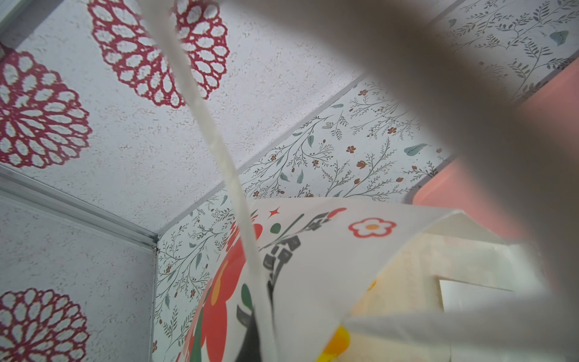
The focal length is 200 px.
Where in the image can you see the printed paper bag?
(313,267)

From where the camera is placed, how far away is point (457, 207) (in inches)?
10.08

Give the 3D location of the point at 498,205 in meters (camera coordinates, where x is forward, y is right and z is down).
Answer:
(0.237, 0.265, 0.029)

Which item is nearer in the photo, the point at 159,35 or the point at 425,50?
the point at 159,35

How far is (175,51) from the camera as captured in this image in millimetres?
357

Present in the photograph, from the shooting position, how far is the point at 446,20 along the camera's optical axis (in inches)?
17.01

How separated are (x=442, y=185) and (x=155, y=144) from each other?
522 mm

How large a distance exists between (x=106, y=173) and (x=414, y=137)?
2.001 feet

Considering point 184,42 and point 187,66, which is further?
point 187,66

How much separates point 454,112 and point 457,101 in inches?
0.91

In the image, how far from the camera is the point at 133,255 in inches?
20.90

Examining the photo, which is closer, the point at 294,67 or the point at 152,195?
the point at 294,67

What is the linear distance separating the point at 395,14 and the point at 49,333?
0.852 meters

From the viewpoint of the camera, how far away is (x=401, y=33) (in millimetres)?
438

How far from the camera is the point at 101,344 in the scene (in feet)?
1.239

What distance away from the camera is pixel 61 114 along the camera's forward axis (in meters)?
0.356

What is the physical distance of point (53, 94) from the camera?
33.7 cm

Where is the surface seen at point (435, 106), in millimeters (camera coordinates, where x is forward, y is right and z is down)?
(346, 279, -116)
